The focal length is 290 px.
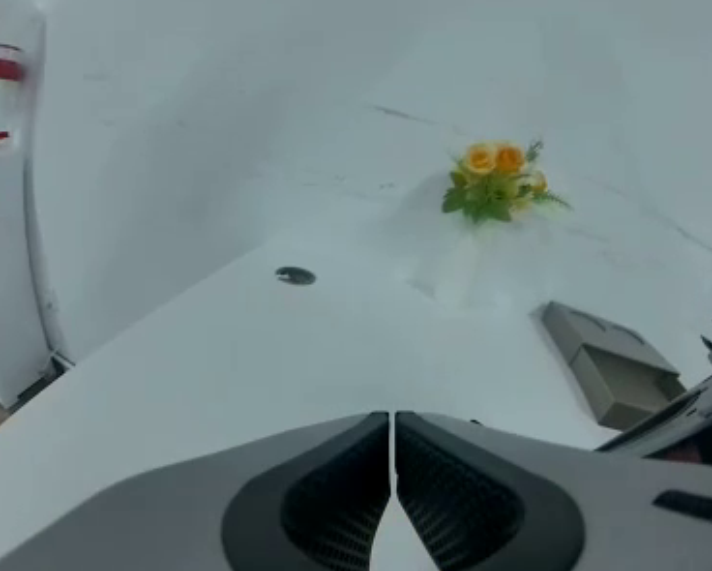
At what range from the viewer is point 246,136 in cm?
52.4

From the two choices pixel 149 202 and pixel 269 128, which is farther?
pixel 149 202

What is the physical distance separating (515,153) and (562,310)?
352mm

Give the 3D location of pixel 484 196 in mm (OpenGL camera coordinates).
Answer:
(187, 131, -391)

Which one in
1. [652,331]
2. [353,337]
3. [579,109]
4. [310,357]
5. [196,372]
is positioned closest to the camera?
[196,372]

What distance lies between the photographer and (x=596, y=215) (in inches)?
18.54

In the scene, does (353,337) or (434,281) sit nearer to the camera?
(353,337)

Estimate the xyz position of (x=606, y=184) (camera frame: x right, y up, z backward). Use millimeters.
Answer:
(500, 203, -445)

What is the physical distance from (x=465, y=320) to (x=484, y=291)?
0.396ft

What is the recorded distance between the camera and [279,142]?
52.1cm

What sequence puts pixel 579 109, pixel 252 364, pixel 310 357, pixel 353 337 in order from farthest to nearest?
1. pixel 579 109
2. pixel 353 337
3. pixel 310 357
4. pixel 252 364

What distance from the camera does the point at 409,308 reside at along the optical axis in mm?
478

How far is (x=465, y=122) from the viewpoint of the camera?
458 mm

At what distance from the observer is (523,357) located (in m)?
0.407

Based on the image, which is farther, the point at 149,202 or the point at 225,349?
the point at 149,202

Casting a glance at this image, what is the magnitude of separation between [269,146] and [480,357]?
1.721 feet

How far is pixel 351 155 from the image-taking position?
512 mm

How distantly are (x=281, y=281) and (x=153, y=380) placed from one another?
0.252 metres

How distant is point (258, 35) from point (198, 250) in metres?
0.463

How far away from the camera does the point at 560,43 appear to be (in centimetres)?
36.6

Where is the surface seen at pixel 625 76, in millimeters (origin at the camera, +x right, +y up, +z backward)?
(525, 419, -356)

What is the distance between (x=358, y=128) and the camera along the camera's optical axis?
49.2cm

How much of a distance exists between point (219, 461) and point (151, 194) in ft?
2.383
